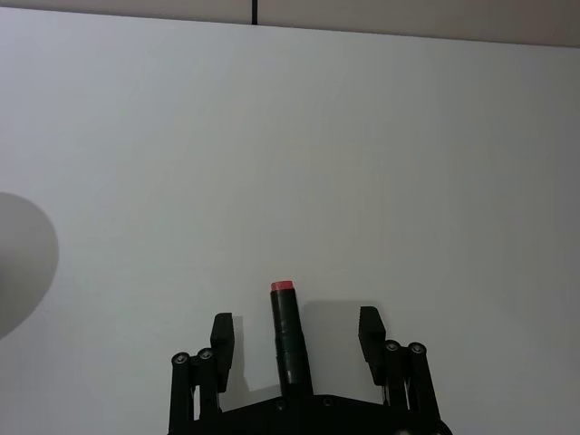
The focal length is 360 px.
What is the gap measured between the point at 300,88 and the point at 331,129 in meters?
0.04

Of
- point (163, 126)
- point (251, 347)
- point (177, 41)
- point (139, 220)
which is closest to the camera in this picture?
point (251, 347)

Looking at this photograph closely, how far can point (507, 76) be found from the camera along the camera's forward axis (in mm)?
295

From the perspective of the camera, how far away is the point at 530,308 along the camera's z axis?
22.4 centimetres

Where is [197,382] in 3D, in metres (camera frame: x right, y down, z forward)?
(-0.035, 0.065, 0.139)

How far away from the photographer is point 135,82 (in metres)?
0.26

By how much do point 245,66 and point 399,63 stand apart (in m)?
0.12

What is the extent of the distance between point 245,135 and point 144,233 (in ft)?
0.31

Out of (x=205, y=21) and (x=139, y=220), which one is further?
(x=205, y=21)

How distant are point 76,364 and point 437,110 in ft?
0.96

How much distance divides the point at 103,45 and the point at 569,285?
0.37 metres

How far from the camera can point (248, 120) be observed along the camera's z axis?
0.26 m

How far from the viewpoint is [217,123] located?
0.828 feet

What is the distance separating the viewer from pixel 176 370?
141 mm

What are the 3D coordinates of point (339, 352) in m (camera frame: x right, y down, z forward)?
(0.030, 0.077, 0.204)

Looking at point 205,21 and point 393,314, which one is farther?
point 205,21

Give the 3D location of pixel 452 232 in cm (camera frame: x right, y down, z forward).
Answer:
(11.1, 1.0, 23.9)

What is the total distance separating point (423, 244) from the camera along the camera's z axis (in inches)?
9.19

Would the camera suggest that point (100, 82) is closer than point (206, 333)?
No

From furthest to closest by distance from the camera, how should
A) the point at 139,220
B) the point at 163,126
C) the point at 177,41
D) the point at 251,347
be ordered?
the point at 177,41 → the point at 163,126 → the point at 139,220 → the point at 251,347

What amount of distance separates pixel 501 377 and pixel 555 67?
0.27 metres

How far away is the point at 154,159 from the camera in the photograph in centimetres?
23.8

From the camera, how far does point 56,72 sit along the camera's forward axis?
256mm
